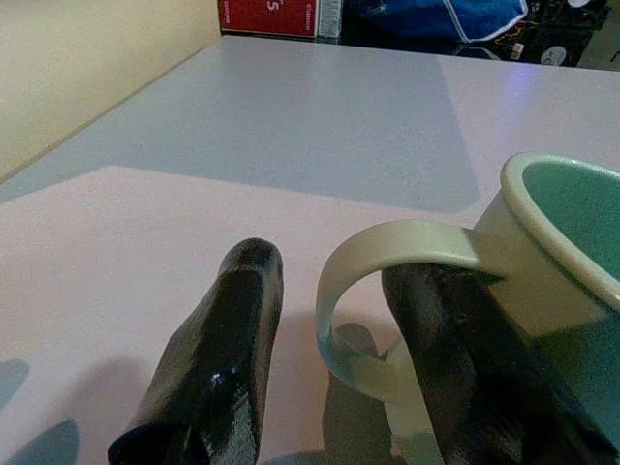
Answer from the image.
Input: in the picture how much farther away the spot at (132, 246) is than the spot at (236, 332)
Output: 5.6 inches
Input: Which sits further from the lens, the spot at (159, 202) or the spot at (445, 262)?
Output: the spot at (159, 202)
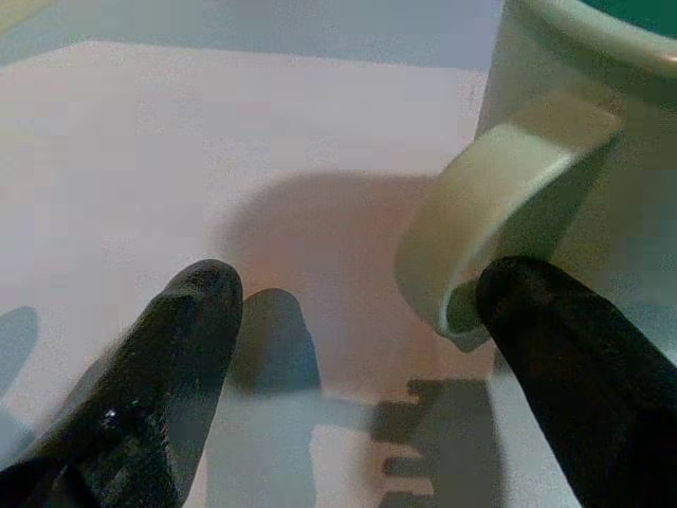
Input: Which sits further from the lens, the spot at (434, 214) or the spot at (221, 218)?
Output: the spot at (221, 218)
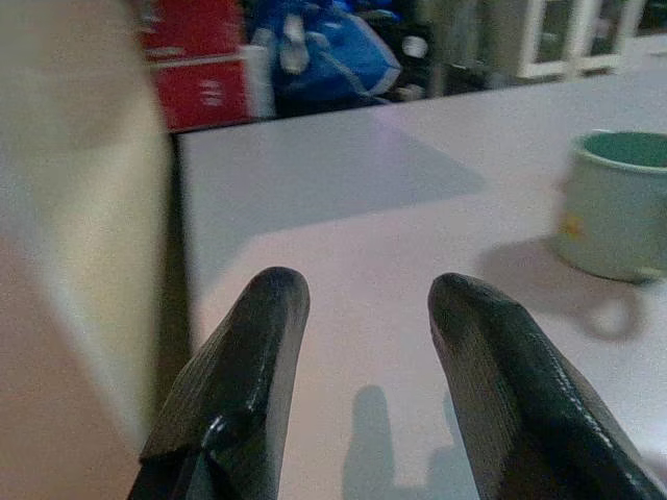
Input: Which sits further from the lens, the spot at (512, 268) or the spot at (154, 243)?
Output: the spot at (154, 243)
